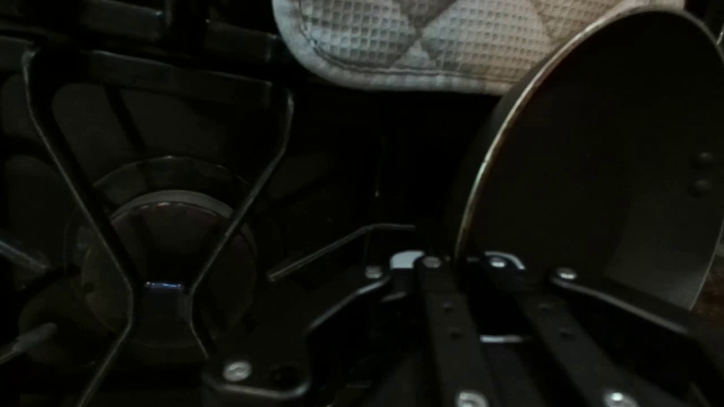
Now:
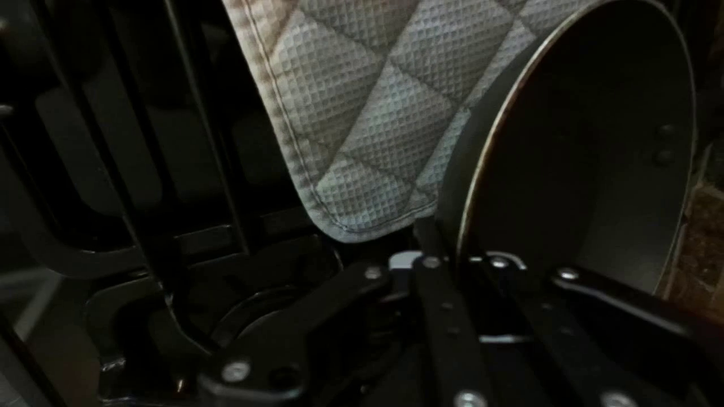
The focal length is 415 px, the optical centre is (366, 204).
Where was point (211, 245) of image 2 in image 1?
[126, 30]
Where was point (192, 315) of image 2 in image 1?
[66, 147]
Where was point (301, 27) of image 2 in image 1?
out of view
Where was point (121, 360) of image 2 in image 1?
out of view
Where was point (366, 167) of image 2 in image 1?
out of view
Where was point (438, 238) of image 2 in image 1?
on the gripper
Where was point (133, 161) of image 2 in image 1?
out of view
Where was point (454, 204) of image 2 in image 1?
moved
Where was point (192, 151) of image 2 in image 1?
out of view
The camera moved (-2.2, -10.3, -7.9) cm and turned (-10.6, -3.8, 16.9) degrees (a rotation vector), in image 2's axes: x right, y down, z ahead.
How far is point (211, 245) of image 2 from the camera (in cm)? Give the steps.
Match in image 1: (126, 30)
Lens distortion: small
Without the rotation = (126, 30) rotated by (10.6, 3.8, -16.9) degrees = (91, 22)
Shift in y = 22 − 245 = -223 px
Pixels from centre = 22 − 204 = -182 px
Depth = (focal length × move down − pixels from centre × move ahead) / shift = (415 × (-10.3) − (-182) × (-7.9)) / (-223) = (-4274.5 − 1437.8) / (-223) = -5712.3 / (-223) = 25.6 cm
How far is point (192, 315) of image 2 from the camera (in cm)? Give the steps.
Match in image 1: (66, 147)
Lens distortion: small
Without the rotation = (66, 147) rotated by (10.6, 3.8, -16.9) degrees = (85, 157)
Shift in y = 157 − 315 = -158 px
Pixels from centre = 157 − 204 = -47 px
Depth = (focal length × move down − pixels from centre × move ahead) / shift = (415 × (-10.3) − (-47) × (-7.9)) / (-158) = (-4274.5 − 371.3) / (-158) = -4645.8 / (-158) = 29.4 cm
